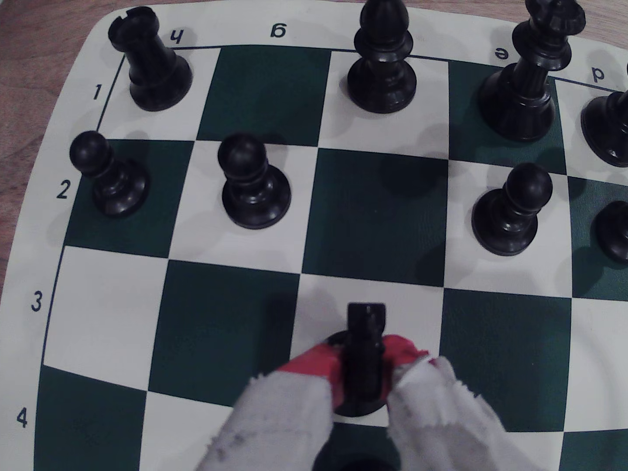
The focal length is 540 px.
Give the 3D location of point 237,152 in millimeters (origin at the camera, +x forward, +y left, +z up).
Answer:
(124, 18, 19)

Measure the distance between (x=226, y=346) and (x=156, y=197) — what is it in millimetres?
50

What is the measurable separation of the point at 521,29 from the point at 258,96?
0.274ft

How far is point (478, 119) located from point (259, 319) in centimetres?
8.8

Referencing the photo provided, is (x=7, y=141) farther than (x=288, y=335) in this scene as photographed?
Yes

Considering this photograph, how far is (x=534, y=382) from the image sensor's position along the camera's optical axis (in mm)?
129

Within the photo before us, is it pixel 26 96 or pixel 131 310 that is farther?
pixel 26 96

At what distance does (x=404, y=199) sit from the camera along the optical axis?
0.149 meters

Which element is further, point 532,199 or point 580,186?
point 580,186

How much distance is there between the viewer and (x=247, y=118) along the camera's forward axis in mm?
162

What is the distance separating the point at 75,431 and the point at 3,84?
5.75 inches

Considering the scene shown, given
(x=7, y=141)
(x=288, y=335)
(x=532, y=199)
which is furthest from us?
(x=7, y=141)

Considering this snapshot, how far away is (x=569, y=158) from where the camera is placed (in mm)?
149

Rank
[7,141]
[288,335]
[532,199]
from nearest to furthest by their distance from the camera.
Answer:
[532,199], [288,335], [7,141]

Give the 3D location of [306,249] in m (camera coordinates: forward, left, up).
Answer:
(0.146, 0.002, -0.004)

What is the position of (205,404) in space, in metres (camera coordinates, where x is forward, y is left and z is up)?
(0.134, 0.029, -0.044)

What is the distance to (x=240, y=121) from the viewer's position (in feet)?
0.530

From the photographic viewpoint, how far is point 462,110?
0.157m

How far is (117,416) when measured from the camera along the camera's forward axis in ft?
0.439

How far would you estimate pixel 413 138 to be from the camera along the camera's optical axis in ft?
0.509

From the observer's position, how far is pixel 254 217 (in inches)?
5.75

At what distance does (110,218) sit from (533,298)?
12.6cm

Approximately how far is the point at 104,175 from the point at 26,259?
4.3 centimetres
